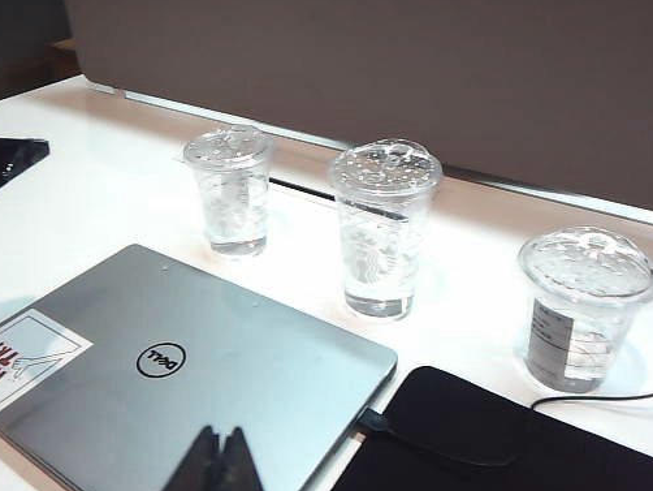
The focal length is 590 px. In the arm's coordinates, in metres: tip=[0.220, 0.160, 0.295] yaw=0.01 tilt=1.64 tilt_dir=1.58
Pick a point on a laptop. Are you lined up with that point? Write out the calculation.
Laptop: pixel (182, 369)
Where the gripper would land if it went straight down: below the image
Offset right in the image ≈ -0.083 m
Offset up in the image ≈ 0.300 m
Image right, in the arm's axes = (cos(yaw), sin(yaw)) = (cos(0.01), sin(0.01)) = (1.000, 0.010)
Image up, in the arm's axes = (-sin(yaw), cos(yaw)) = (-0.010, 1.000)
Move = offset right * image right + offset up * image up = -0.083 * (1.000, 0.010) + 0.300 * (-0.010, 1.000) = (-0.086, 0.299) m
Target = tip + move = (0.220, 0.160) + (-0.086, 0.299) = (0.134, 0.459) m
Length of the move = sqrt((-0.086)^2 + 0.299^2) = 0.311 m
Lined up (within 0.02 m)? 0.311 >= 0.02, so no
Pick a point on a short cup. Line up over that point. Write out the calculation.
Short cup: pixel (586, 309)
Where the gripper would land if it went straight down: below the image
Offset right in the image ≈ 0.210 m
Offset up in the image ≈ 0.273 m
Image right, in the arm's axes = (cos(yaw), sin(yaw)) = (cos(0.01), sin(0.01)) = (1.000, 0.010)
Image up, in the arm's axes = (-sin(yaw), cos(yaw)) = (-0.010, 1.000)
Move = offset right * image right + offset up * image up = 0.210 * (1.000, 0.010) + 0.273 * (-0.010, 1.000) = (0.207, 0.275) m
Target = tip + move = (0.220, 0.160) + (0.207, 0.275) = (0.427, 0.435) m
Length of the move = sqrt(0.207^2 + 0.275^2) = 0.344 m
Lined up to begin with (within 0.02 m)? 0.344 >= 0.02, so no
